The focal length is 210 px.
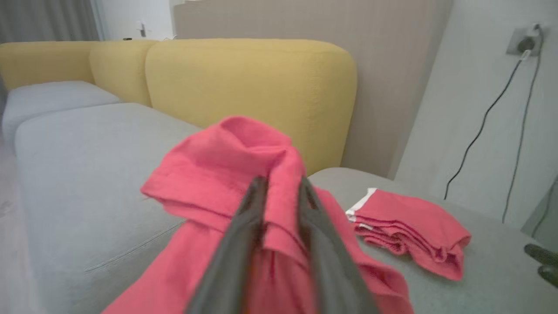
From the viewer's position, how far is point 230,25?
3.574 feet

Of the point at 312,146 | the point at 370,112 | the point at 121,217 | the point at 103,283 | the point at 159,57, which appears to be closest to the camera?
the point at 103,283

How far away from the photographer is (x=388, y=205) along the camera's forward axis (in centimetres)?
36.8

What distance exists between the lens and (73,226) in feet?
1.21

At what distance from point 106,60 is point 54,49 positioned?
646 millimetres

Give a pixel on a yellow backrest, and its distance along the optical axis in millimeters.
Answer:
(248, 83), 701 millimeters

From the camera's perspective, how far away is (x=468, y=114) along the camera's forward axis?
79.9cm

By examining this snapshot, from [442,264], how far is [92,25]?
3645 mm

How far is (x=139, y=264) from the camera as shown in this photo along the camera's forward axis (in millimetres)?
360

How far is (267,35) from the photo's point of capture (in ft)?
3.19

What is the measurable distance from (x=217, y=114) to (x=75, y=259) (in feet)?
2.12

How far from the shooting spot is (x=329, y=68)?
59.8 cm

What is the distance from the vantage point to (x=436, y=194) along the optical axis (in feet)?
3.14

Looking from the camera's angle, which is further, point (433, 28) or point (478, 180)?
point (478, 180)

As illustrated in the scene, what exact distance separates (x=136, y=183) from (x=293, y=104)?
17.62 inches

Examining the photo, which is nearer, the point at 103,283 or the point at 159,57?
the point at 103,283

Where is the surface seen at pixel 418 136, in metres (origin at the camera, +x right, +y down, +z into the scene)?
(0.622, -0.135, 0.936)

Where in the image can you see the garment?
[226, 165]

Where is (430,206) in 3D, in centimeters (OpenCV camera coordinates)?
(27.7, 7.4, 38.1)
